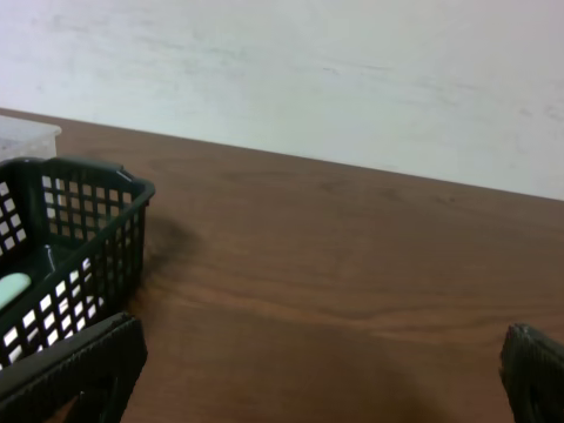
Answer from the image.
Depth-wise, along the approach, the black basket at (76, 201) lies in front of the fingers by 24.3 centimetres.
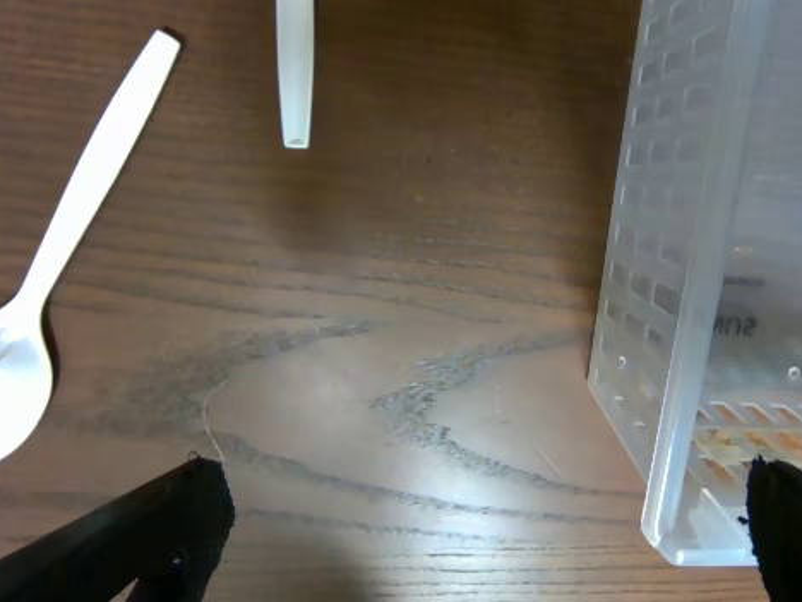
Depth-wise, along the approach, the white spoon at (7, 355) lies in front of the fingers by 8.5 centimetres.
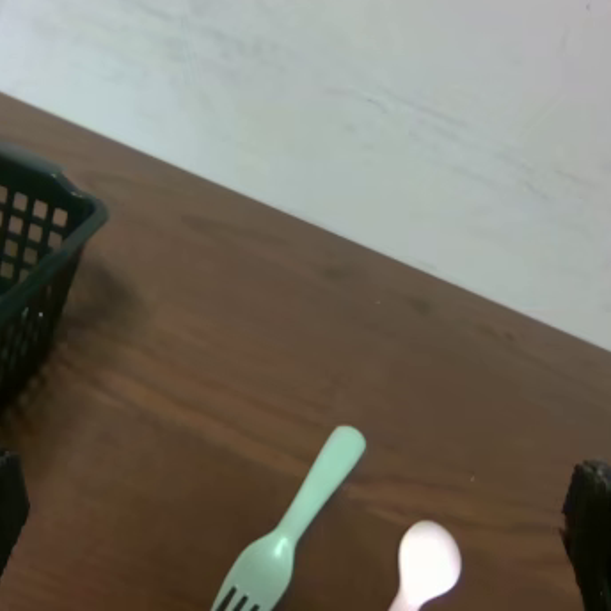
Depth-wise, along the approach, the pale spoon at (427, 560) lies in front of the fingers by 14.9 centimetres.
